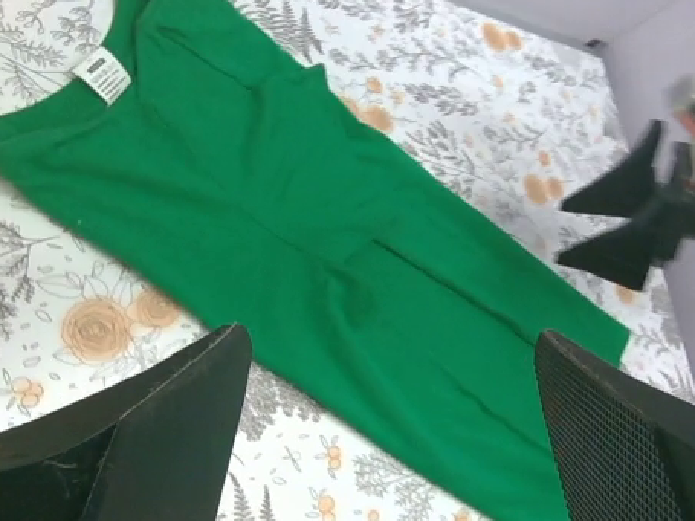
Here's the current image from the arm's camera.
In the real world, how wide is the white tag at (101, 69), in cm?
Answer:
~3.2 cm
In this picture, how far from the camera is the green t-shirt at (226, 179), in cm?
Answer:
~44.5 cm
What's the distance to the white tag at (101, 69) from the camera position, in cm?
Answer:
~41.4 cm
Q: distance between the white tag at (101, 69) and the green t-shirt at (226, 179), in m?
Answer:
~0.112 m
